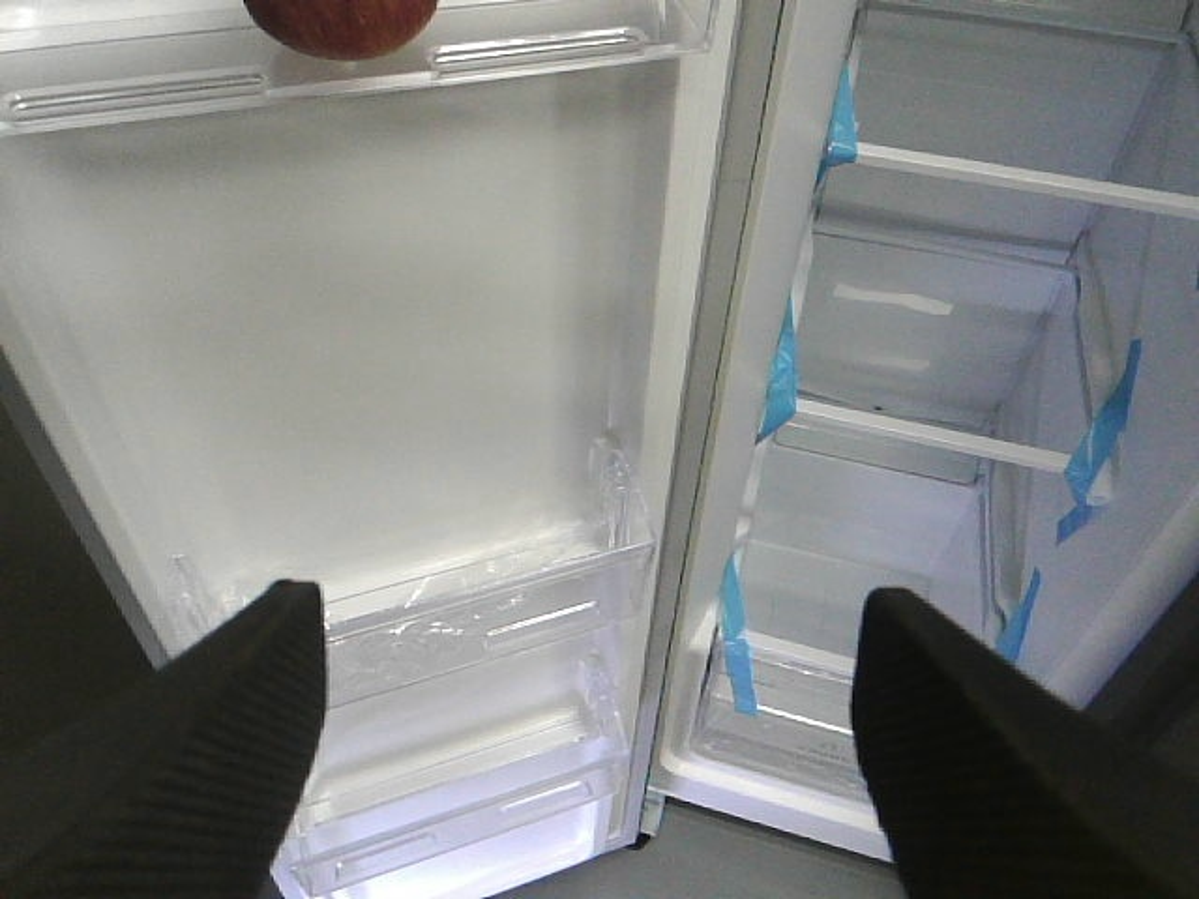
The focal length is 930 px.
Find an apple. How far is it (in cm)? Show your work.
Pixel: (330, 29)
Endpoints: (265, 29), (420, 29)
Span in pixels = 420 - 265 = 155 px
Physical span ≈ 4.9 cm
Depth = focal length × physical span / span in pixels = 930 × 4.9 / 155 = 29.4 cm
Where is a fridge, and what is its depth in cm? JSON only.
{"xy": [592, 336], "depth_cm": 53.8}
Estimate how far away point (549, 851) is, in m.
1.035
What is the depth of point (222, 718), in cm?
8.9
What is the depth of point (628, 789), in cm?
99.7
